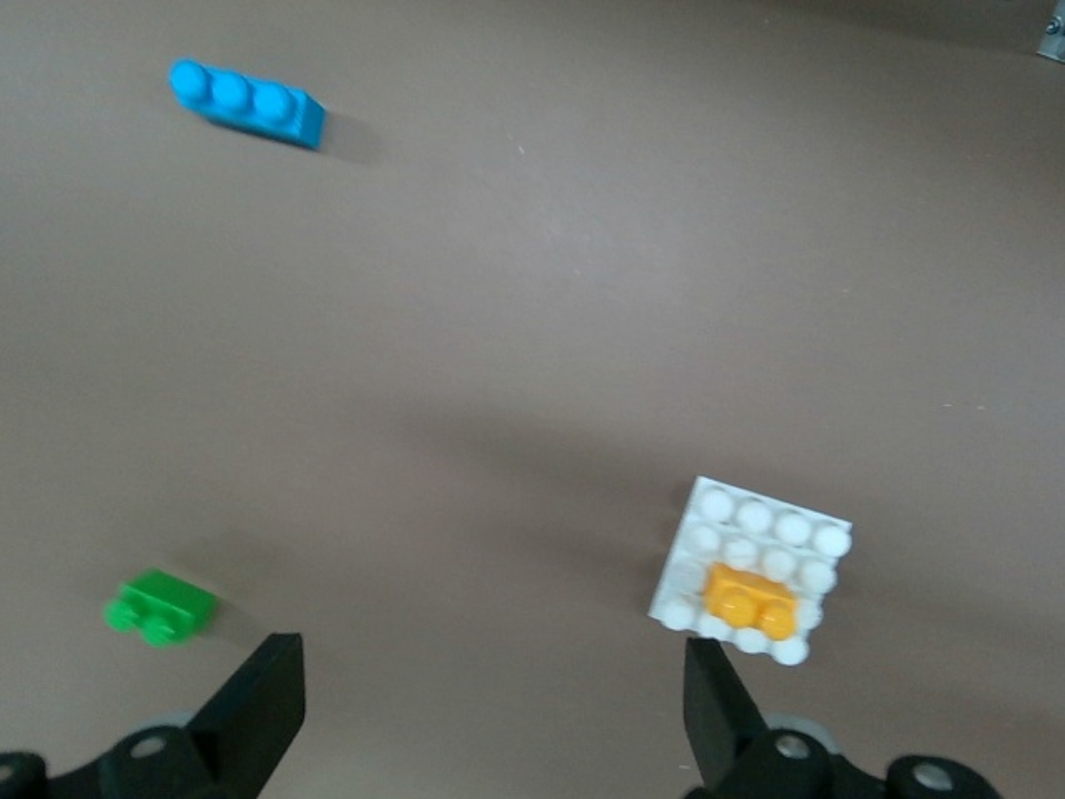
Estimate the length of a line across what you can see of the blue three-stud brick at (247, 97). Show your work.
Real span: about 4.0 cm
Edge pixels: (239, 129), (252, 79)
Span in pixels = sqrt((252 - 239)^2 + (129 - 79)^2) = 52 px
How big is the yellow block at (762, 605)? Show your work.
Real span: about 6.7 cm
Edge pixels: (707, 588), (794, 616)
Span in pixels = sqrt((794 - 707)^2 + (616 - 588)^2) = 91 px
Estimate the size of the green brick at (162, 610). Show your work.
Real span: about 7.2 cm
Edge pixels: (119, 591), (201, 628)
Span in pixels = sqrt((201 - 119)^2 + (628 - 591)^2) = 90 px
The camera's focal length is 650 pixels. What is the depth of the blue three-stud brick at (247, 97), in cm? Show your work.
Depth = focal length * real span / span in pixels = 650 * 4.0 / 52 = 50.0 cm
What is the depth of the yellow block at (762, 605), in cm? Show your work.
Depth = focal length * real span / span in pixels = 650 * 6.7 / 91 = 47.9 cm
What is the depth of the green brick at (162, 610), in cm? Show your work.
Depth = focal length * real span / span in pixels = 650 * 7.2 / 90 = 52.0 cm
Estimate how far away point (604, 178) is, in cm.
50.0
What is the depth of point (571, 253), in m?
0.510
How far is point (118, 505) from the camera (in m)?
0.565
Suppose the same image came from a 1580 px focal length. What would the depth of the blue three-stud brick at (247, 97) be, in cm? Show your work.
Depth = focal length * real span / span in pixels = 1580 * 4.0 / 52 = 121.5 cm
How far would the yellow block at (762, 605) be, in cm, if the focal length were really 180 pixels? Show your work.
Depth = focal length * real span / span in pixels = 180 * 6.7 / 91 = 13.3 cm
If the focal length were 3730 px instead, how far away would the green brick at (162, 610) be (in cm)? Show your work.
Depth = focal length * real span / span in pixels = 3730 * 7.2 / 90 = 298.4 cm
